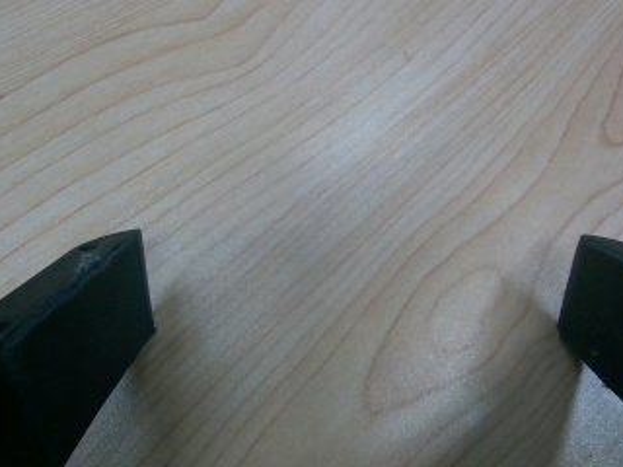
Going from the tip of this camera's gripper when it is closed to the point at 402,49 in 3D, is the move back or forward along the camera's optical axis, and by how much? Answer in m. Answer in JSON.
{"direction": "forward", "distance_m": 0.018}

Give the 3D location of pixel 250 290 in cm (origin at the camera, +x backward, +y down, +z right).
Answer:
(-9.9, 1.3, -1.4)

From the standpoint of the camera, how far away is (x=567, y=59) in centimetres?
13.0

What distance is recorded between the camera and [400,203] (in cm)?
10.9

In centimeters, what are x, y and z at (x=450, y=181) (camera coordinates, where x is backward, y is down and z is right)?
(-11.2, -1.4, 3.7)

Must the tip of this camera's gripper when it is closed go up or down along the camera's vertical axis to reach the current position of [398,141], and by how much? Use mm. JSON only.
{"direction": "up", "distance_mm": 33}

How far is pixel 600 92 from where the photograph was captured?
4.91 inches

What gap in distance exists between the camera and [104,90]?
125mm

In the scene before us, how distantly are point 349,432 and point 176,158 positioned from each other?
81mm

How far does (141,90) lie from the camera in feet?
0.411

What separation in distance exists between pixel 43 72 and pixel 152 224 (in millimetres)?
67

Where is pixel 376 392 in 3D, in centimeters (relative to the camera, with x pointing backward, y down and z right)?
(-9.0, 3.4, 1.4)

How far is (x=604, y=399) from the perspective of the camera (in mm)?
89

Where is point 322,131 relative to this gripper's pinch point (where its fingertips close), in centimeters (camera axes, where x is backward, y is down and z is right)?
(-0.5, -3.6, -0.8)

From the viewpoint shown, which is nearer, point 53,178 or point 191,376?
point 191,376

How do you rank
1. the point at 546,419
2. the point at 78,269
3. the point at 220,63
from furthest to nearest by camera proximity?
the point at 220,63 > the point at 546,419 > the point at 78,269

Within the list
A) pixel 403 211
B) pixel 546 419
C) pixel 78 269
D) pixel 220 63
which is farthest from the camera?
pixel 220 63

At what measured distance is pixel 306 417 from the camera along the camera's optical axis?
0.088 m

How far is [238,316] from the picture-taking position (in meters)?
0.097

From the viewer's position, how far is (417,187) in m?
0.111

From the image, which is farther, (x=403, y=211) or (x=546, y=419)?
(x=403, y=211)

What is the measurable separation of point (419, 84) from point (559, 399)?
91 millimetres

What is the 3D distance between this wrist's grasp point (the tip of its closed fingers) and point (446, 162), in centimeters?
3.7

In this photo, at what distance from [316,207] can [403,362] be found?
4.3 cm

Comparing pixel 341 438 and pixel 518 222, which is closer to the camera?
pixel 341 438

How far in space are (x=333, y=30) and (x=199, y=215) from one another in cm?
7.6

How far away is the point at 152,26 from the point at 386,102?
0.263 feet
